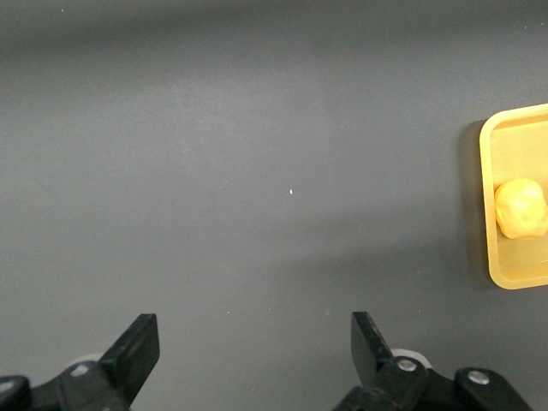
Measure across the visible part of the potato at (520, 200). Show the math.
True size ≈ 8.1 cm
Endpoints: (519, 179), (523, 237)
Apparent size = sqrt((523 - 519)^2 + (237 - 179)^2) = 58 px
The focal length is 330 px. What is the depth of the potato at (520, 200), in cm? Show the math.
Distance from the camera = focal length * true size / apparent size = 330 * 8.1 / 58 = 46.1 cm
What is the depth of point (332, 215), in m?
0.510
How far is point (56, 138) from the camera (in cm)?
49.9
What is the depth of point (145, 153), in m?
0.501
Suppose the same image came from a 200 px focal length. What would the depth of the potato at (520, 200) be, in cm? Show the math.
Distance from the camera = focal length * true size / apparent size = 200 * 8.1 / 58 = 27.9 cm
